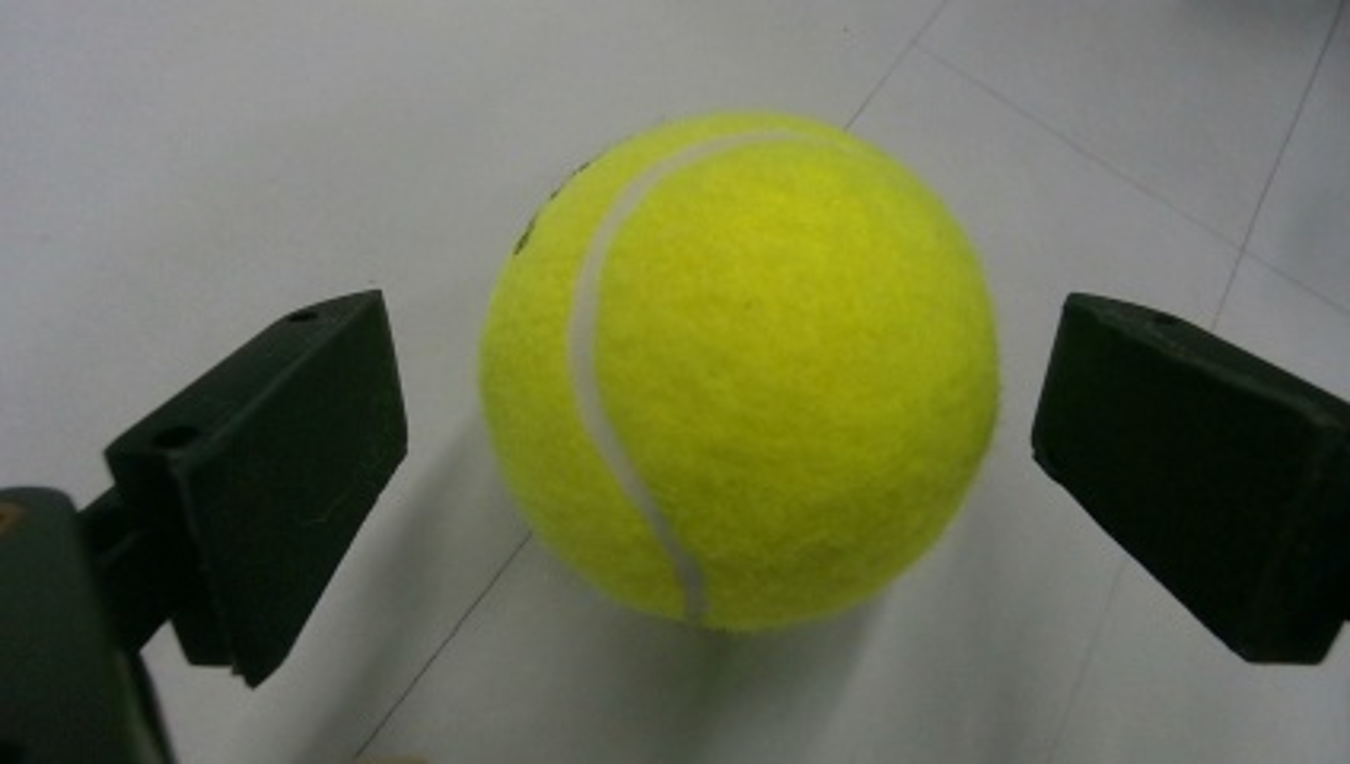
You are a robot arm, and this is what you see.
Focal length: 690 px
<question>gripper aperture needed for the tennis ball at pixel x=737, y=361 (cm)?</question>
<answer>5.7 cm</answer>
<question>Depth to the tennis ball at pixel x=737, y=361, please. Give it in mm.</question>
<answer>64 mm</answer>
